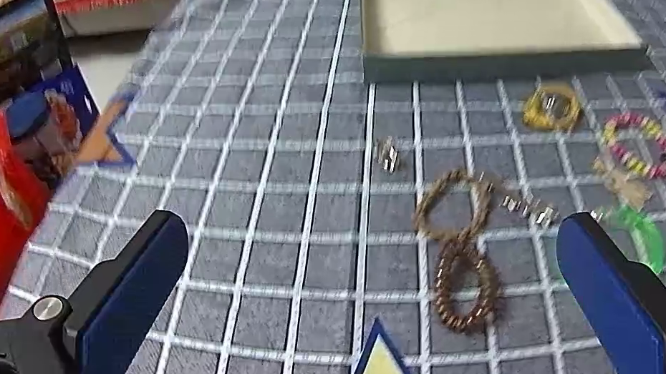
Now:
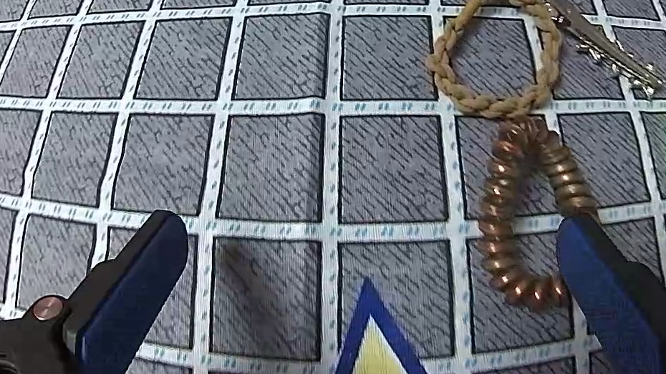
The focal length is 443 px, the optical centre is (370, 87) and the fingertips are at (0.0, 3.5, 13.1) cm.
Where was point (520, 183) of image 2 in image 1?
[459, 274]
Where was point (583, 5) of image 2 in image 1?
[510, 176]
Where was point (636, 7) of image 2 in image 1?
[549, 172]
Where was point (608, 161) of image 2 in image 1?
[514, 262]
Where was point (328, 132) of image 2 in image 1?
[360, 249]
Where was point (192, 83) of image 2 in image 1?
[288, 224]
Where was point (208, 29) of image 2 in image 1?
[295, 198]
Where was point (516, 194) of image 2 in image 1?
[457, 279]
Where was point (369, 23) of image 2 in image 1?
[383, 196]
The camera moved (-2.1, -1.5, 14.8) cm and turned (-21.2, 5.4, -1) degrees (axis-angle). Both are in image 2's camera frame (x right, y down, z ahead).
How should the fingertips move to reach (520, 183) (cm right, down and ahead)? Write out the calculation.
Match in image 1: (459, 274)
Lens distortion: large, but it has little effect on this depth
Without the rotation = (459, 274) rotated by (21.2, -5.4, 1) degrees = (409, 100)
Shift in x = 409 - 520 = -111 px
Pixels from centre = 409 - 370 = 39 px
Depth = (focal length * move right - pixels from centre * move ahead) / shift = (443 * (-2.1) - 39 * 14.8) / (-111) = (-930.3 - 577.2) / (-111) = -1507.5 / (-111) = 13.6 cm
Right of the camera ~ 4.9 cm
Down from the camera ~ 3.1 cm
From the fingertips = (right, down, depth) - fingertips = (4.9, 3.1, 13.6) - (0.0, 3.5, 13.1) = (4.9, -0.4, 0.5) cm
Would closing now pinch that exact spot? maybe
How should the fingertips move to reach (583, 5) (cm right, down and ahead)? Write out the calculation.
Match in image 1: (510, 176)
Lens distortion: too large to triangulate
Estimated depth ~ 18.0 cm
Right of the camera ~ 9.5 cm
Down from the camera ~ -3.7 cm
From the fingertips = (right, down, depth) - fingertips = (9.5, -3.7, 18.0) - (0.0, 3.5, 13.1) = (9.5, -7.2, 4.9) cm
Would closing now pinch that exact spot? no
